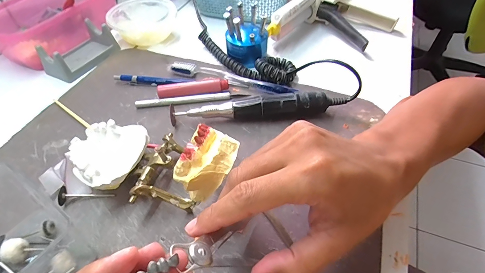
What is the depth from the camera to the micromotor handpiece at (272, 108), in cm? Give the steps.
Edges: (169, 113), (353, 98)
Physical size across the line of sight: about 20.9 cm
Size in the image = sqrt((353 - 169)^2 + (113 - 98)^2) = 185 px
Focal length: about 280 px
Distance from the camera = focal length * physical size / size in the image = 280 * 20.9 / 185 = 31.6 cm
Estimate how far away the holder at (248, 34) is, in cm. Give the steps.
Edges: (241, 1), (247, 67)
Physical size across the line of sight: about 9.1 cm
Size in the image = sqrt((247 - 241)^2 + (67 - 1)^2) = 66 px
Distance from the camera = focal length * physical size / size in the image = 280 * 9.1 / 66 = 38.6 cm
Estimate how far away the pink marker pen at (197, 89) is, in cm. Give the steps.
Edges: (156, 92), (228, 84)
Physical size across the line of sight: about 9.0 cm
Size in the image = sqrt((228 - 156)^2 + (92 - 84)^2) = 72 px
Distance from the camera = focal length * physical size / size in the image = 280 * 9.0 / 72 = 35.0 cm
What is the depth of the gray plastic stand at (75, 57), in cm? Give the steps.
Edges: (43, 70), (110, 32)
Physical size across the line of sight: about 11.1 cm
Size in the image = sqrt((110 - 43)^2 + (70 - 32)^2) = 77 px
Distance from the camera = focal length * physical size / size in the image = 280 * 11.1 / 77 = 40.4 cm
